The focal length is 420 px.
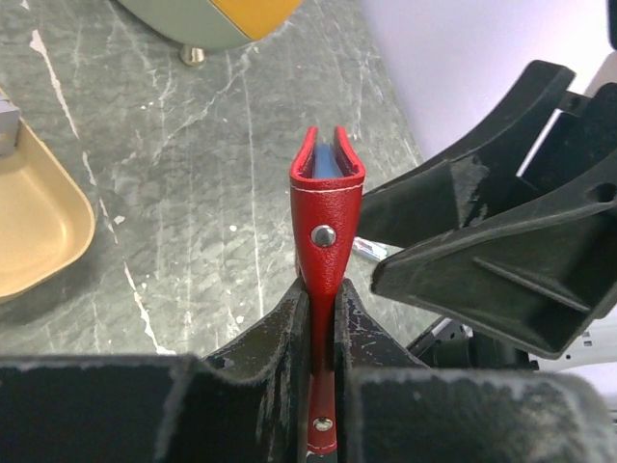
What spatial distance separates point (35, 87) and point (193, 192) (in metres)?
0.151

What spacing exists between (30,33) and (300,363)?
1.379 ft

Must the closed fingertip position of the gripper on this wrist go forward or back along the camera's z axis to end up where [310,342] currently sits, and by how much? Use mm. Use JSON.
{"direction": "back", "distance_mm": 49}

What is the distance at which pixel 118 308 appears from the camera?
34.6 centimetres

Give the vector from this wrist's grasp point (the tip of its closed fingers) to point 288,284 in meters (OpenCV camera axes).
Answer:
(-0.028, 0.041, 0.322)

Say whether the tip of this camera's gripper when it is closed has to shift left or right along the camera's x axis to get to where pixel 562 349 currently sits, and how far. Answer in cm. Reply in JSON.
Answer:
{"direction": "right", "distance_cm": 8.9}

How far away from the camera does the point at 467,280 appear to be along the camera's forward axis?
0.470 ft

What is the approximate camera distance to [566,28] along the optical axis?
642 mm

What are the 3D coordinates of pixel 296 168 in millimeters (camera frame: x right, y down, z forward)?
(-3, -18, 119)

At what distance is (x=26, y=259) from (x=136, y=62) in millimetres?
227

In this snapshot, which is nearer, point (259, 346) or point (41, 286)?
point (259, 346)

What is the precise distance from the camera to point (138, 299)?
35.8 centimetres

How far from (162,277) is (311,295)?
286 millimetres

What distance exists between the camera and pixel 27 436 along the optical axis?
3.2 centimetres

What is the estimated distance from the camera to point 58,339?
0.312 m

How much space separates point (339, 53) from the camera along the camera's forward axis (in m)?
0.712

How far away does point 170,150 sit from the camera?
42.4 centimetres

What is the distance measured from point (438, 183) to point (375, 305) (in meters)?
0.404

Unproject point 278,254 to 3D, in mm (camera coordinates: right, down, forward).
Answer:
(-33, 26, 475)

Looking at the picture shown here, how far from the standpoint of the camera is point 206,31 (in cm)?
41.9

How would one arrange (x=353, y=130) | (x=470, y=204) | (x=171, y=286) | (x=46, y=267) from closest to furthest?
(x=470, y=204)
(x=46, y=267)
(x=171, y=286)
(x=353, y=130)

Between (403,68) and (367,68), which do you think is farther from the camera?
(403,68)

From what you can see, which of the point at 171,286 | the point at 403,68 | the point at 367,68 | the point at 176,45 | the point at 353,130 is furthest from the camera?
the point at 403,68

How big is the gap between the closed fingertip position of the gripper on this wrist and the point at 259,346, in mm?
66

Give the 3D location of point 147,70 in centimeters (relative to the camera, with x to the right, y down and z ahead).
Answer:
(-16.2, -16.4, 43.8)

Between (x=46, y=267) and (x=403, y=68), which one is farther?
(x=403, y=68)

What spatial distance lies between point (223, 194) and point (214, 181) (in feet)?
0.052
